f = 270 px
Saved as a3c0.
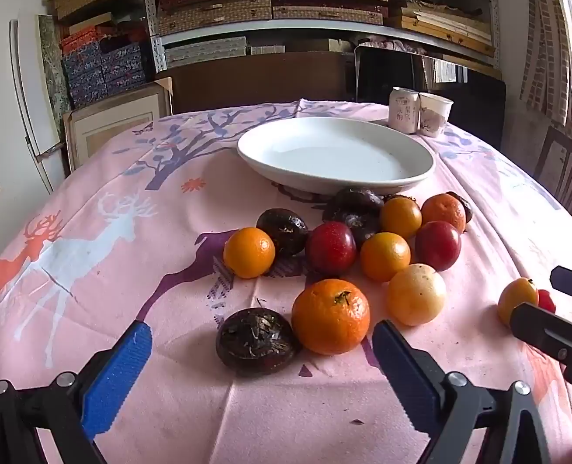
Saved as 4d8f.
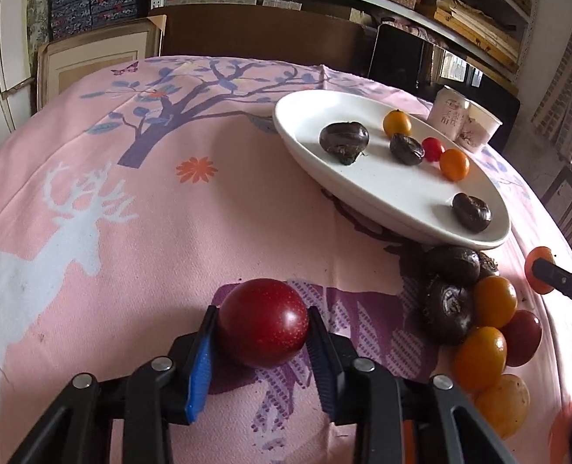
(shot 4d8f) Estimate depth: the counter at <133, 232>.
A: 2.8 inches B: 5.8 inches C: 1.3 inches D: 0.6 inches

B

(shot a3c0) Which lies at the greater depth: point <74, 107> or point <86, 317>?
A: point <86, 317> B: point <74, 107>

B

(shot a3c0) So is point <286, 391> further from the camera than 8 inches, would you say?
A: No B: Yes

A

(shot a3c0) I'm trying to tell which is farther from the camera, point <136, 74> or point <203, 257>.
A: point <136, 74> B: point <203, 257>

A

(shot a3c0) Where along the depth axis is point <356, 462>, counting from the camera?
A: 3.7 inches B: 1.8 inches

A

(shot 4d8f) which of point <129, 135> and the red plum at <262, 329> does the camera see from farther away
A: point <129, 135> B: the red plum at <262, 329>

A

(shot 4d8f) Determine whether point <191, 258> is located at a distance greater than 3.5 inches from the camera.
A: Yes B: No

A

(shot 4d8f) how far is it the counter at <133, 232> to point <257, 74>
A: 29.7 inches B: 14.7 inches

B

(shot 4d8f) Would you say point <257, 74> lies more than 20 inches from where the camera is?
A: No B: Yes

A

